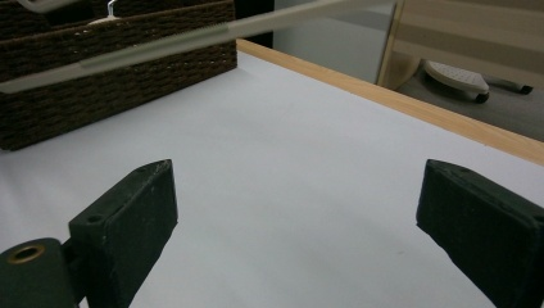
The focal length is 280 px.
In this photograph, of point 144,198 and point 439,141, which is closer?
point 144,198

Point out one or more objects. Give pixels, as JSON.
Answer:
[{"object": "long pale strip", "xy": [161, 44]}]

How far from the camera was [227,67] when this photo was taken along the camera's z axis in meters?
0.52

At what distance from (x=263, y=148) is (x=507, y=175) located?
28.0 cm

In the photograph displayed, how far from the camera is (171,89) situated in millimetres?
457

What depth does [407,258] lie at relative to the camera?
0.24 meters

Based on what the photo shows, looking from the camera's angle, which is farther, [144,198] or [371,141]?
[371,141]

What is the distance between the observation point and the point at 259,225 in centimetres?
26.6

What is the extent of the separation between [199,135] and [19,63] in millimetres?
213

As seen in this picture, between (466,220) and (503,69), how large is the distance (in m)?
1.45

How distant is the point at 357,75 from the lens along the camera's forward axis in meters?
1.55

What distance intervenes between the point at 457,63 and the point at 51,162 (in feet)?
4.89

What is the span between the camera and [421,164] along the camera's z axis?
327 mm

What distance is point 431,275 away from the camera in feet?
0.74

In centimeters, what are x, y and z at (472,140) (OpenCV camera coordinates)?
(26.2, -1.7, 36.0)

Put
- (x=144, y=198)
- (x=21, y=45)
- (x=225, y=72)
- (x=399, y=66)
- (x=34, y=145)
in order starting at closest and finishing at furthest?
(x=144, y=198)
(x=21, y=45)
(x=34, y=145)
(x=225, y=72)
(x=399, y=66)

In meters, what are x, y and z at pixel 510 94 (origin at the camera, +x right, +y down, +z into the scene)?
(1.431, -0.356, 1.660)

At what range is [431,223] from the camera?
0.09 meters
